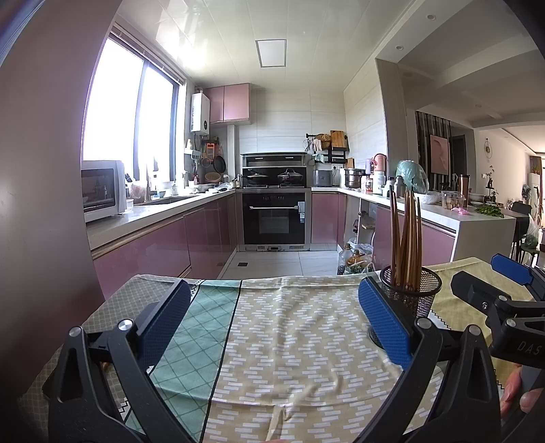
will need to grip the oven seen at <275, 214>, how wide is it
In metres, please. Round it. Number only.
0.8

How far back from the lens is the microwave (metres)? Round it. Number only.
0.7

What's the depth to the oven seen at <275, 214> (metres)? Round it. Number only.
2.5

